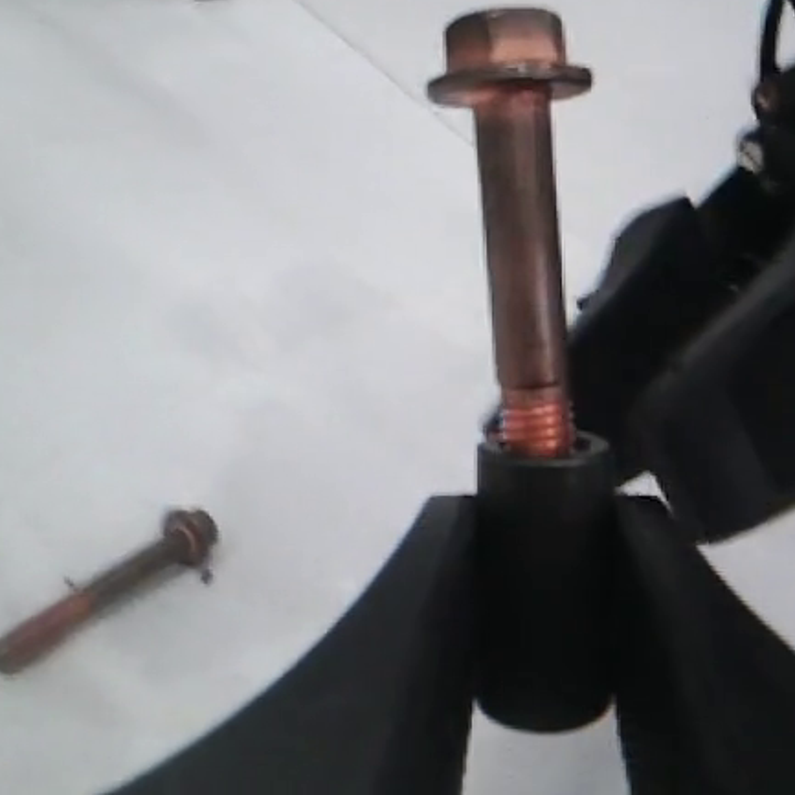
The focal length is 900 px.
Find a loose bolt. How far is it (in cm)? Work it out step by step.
Position in the image: (101, 586)
Opposite edges: (5, 672), (212, 520)
Size in pixels = √((212 - 5)² + (672 - 520)²) = 257 px
Real size ≈ 7.7 cm
Distance = focal length · real size / size in pixels = 900 · 7.7 / 257 = 27.0 cm
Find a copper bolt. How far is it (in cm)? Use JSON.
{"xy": [516, 243], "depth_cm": 10.4}
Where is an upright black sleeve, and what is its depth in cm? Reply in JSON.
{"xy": [544, 619], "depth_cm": 10.2}
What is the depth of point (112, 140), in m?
0.451
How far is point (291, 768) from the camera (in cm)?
6.2
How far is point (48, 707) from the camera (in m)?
0.234
